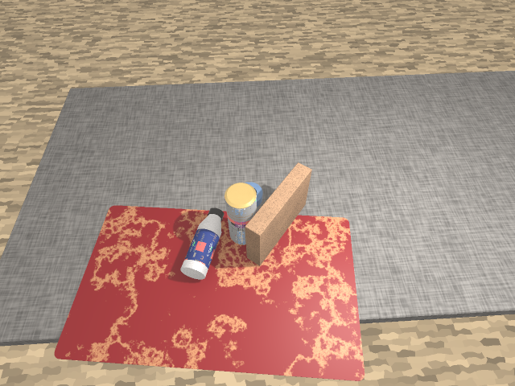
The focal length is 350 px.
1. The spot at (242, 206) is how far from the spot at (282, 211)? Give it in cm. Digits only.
7.4
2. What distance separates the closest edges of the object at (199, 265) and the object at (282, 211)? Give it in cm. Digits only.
5.8
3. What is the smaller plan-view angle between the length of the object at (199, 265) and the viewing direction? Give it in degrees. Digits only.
15
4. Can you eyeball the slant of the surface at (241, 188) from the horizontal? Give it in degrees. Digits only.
0
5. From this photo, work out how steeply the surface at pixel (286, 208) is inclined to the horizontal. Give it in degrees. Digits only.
89
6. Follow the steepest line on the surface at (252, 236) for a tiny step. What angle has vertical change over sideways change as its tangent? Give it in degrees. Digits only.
90
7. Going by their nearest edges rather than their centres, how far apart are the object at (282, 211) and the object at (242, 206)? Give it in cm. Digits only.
1.0
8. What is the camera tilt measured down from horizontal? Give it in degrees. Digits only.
54
